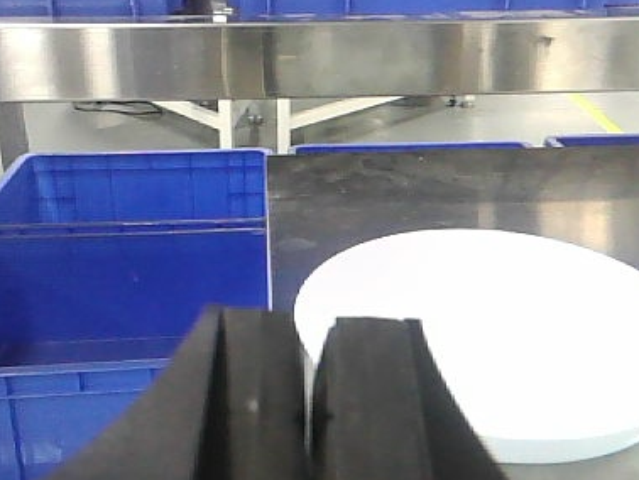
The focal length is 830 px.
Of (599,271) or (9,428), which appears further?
(9,428)

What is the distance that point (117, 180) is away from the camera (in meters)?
1.526

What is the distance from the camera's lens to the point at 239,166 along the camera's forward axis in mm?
1524

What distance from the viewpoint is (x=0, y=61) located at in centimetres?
61.9

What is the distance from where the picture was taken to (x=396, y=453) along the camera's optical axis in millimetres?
87

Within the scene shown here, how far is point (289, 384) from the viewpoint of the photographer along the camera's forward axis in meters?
0.103

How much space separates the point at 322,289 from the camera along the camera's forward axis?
419 mm

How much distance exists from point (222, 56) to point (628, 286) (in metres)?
0.345

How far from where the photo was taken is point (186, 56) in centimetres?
62.3

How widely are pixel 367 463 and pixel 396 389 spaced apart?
0.042 feet

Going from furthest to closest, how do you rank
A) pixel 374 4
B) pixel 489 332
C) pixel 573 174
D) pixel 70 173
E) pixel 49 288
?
pixel 70 173 → pixel 49 288 → pixel 374 4 → pixel 573 174 → pixel 489 332

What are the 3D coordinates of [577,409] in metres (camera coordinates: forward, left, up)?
(0.341, -0.101, -0.067)

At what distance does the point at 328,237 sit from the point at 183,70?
0.206 metres

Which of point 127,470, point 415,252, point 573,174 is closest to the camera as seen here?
point 127,470

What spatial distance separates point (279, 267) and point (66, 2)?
31.1 centimetres

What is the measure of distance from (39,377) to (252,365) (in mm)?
820

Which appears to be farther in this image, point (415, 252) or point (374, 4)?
point (374, 4)

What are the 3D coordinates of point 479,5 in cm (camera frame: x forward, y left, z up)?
(69.4, -13.3, 19.6)

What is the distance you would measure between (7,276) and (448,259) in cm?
92.8

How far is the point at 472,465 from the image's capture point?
8.7 centimetres

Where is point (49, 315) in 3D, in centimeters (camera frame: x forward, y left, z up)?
(124.2, 40.1, -11.1)

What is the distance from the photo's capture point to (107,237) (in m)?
1.195

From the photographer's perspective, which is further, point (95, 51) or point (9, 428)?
point (9, 428)
